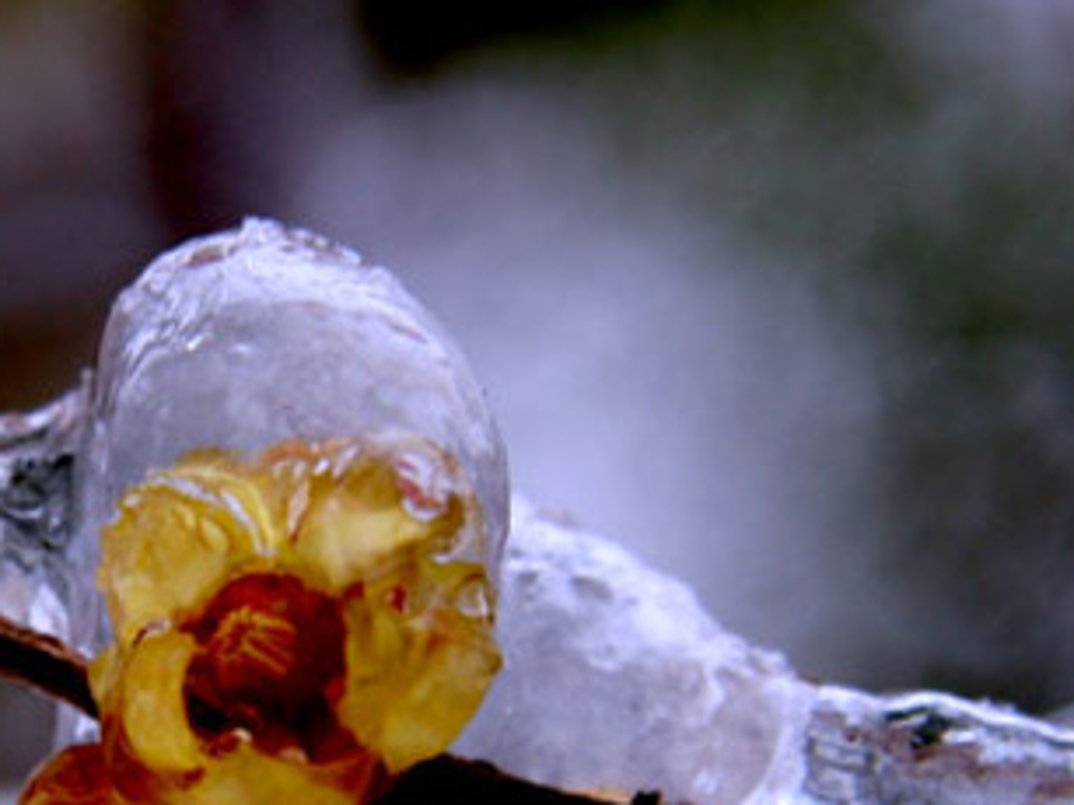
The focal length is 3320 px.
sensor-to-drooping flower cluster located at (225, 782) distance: 5in.
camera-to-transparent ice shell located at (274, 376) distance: 5in.
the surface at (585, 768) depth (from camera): 6in.
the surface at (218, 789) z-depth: 5in.
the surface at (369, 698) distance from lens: 5in.
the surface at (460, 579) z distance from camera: 5in.
